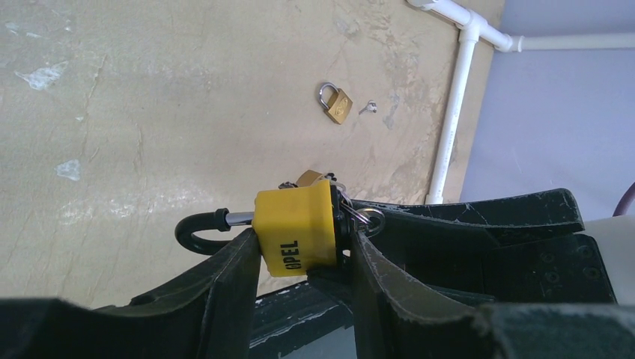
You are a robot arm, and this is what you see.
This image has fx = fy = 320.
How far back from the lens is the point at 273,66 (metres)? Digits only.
0.353
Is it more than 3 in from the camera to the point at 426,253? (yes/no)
yes
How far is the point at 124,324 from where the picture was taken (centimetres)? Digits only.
4.7
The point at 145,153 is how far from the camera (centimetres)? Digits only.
28.8
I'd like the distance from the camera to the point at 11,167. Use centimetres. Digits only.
23.0
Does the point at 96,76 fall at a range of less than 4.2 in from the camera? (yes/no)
no
